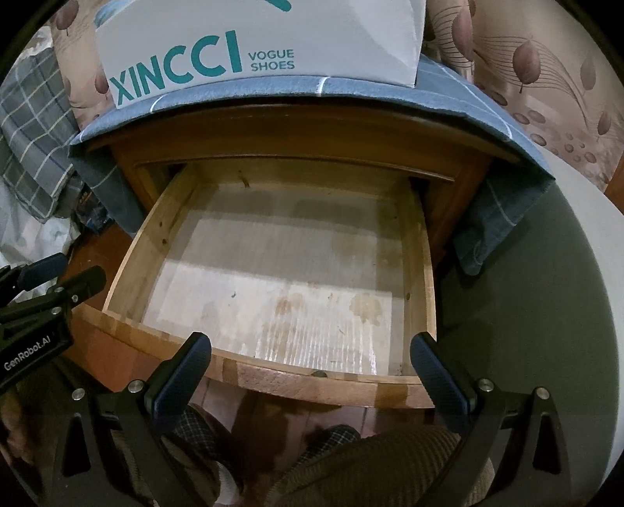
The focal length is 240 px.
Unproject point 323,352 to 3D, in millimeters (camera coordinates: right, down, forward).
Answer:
(13, 96, 252)

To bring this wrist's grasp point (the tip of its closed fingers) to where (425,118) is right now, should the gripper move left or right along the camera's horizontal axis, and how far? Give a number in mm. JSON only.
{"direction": "right", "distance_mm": 74}

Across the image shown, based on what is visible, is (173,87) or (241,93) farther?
(173,87)

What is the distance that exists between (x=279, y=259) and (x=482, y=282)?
0.290m

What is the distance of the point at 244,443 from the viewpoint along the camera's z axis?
0.387 m

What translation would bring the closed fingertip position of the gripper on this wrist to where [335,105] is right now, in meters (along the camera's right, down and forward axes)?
(0.015, -0.141, 0.004)

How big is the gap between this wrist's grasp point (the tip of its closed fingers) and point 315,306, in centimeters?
15.2

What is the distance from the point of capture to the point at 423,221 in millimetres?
259

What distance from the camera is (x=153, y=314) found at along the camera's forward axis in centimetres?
27.2

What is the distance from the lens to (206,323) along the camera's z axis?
10.58 inches

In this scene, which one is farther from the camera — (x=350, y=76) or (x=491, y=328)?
(x=491, y=328)

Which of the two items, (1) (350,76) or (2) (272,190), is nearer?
(1) (350,76)

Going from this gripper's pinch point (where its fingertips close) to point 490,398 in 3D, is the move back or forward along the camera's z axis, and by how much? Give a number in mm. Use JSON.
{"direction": "back", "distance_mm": 77}

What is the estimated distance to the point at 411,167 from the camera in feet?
0.651

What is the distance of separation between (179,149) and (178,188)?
5.09 inches

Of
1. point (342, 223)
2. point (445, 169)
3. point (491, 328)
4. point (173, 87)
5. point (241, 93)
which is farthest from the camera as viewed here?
point (342, 223)

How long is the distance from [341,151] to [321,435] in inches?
18.76

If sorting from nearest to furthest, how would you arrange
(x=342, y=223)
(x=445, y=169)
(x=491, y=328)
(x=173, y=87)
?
(x=173, y=87) < (x=445, y=169) < (x=491, y=328) < (x=342, y=223)

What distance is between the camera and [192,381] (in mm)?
81

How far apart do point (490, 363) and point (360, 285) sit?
0.207 meters

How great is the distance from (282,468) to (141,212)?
0.555 metres

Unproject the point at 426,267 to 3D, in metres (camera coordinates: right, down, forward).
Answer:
(0.117, 0.003, 0.227)

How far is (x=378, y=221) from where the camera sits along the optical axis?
34.6cm

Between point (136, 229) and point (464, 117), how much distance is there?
1.486ft

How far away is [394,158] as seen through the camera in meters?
0.194

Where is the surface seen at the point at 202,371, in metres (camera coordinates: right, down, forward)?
(-0.049, 0.048, 0.091)

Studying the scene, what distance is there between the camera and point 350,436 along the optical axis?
0.361 meters
